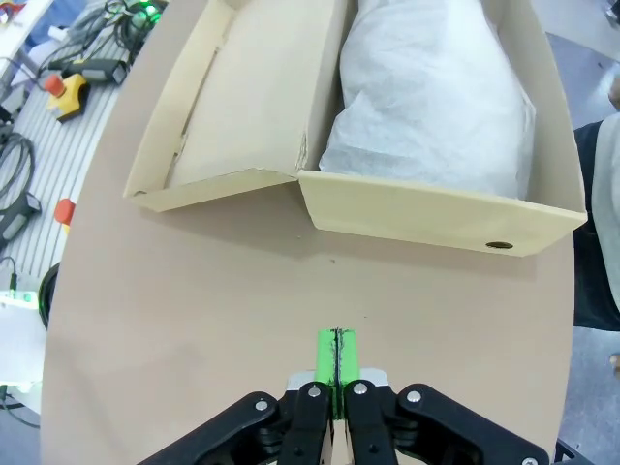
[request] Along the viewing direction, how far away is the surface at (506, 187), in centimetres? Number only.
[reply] 24.1
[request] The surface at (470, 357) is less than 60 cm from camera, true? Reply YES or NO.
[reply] YES
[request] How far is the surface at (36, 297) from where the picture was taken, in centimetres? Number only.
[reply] 46.7
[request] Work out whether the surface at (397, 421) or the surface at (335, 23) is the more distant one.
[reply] surface at (335, 23)
